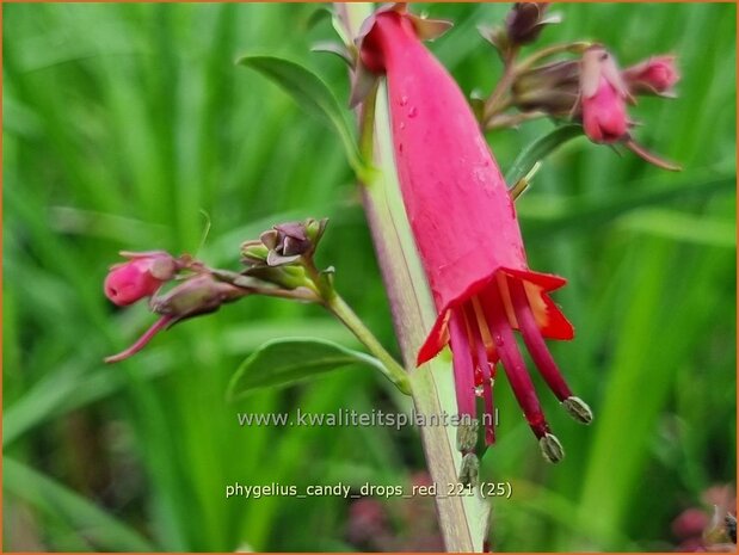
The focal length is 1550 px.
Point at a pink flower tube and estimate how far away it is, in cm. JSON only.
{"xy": [465, 233], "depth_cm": 14.3}
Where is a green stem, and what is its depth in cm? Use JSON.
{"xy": [356, 326], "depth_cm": 15.0}
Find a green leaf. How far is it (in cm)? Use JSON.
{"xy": [293, 364], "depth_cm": 16.7}
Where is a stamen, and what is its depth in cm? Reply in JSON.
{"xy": [513, 362], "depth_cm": 13.7}
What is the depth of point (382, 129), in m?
0.158
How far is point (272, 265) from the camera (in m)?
0.152
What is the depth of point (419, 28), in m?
0.154
